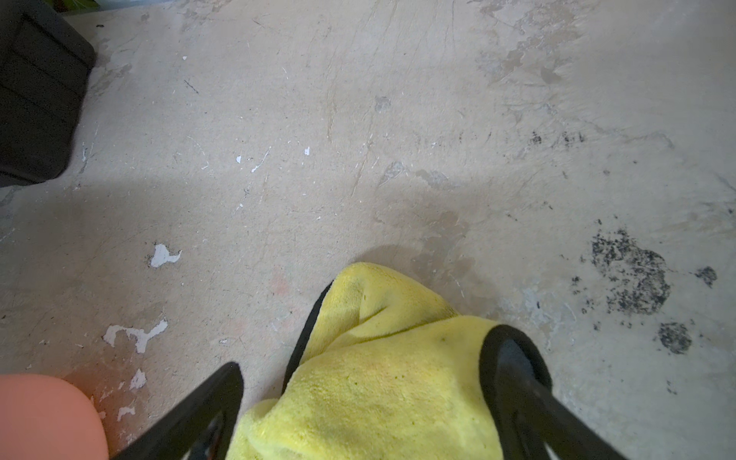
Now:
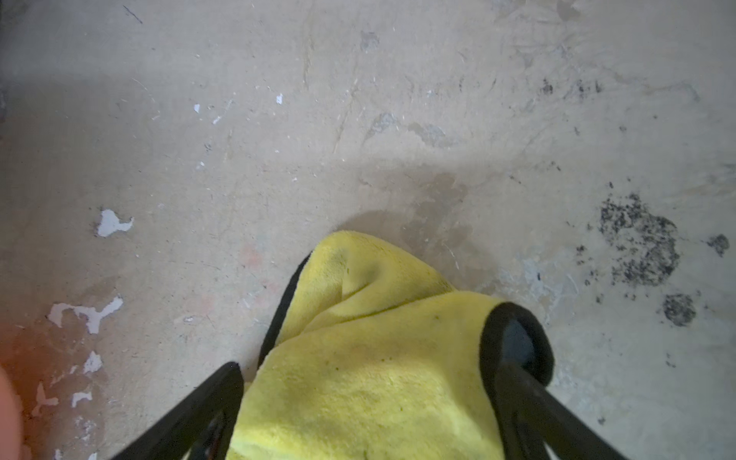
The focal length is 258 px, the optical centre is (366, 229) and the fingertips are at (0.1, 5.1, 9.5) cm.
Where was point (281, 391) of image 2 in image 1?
[308, 400]
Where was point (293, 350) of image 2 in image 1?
[318, 365]
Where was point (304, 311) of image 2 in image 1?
[325, 335]
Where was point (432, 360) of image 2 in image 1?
[440, 379]
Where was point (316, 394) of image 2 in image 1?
[337, 405]
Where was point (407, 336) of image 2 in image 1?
[417, 356]
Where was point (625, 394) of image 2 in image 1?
[629, 420]
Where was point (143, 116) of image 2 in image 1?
[194, 166]
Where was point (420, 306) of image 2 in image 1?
[428, 329]
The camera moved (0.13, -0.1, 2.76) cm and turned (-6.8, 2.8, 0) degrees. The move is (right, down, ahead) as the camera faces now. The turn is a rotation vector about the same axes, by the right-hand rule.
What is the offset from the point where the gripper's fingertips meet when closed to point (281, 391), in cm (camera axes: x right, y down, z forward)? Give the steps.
In image 1: (308, 400)
Lens distortion: small
Corrected for the turn = (308, 400) rotated by (6.8, -2.8, 0) degrees = (299, 361)
Disparity in y = 361 - 391 = -30 px
Pixels from centre = 361 - 229 = 132 px
Depth = (focal length * move down - pixels from centre * move ahead) / disparity = (258 * (-0.1) - 132 * 2.76) / (-30) = (-25.8 - 364.32) / (-30) = -390.12 / (-30) = 13.0 cm
Right of the camera ~ -4.3 cm
Down from the camera ~ 7.6 cm
From the fingertips = (right, down, depth) - fingertips = (-4.3, 7.6, 13.0) - (0.1, 5.1, 9.5) = (-4.4, 2.5, 3.5) cm
Between the fingers? no
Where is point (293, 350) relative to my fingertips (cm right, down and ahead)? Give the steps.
In image 1: (318, 365)
Lens distortion: small, but non-square pixels can throw off triangulation
Depth ~ 13.2 cm
Right of the camera ~ -3.7 cm
Down from the camera ~ 5.8 cm
From the fingertips = (right, down, depth) - fingertips = (-3.7, 5.8, 13.2) - (0.1, 5.1, 9.5) = (-3.8, 0.7, 3.7) cm
Between the fingers? no
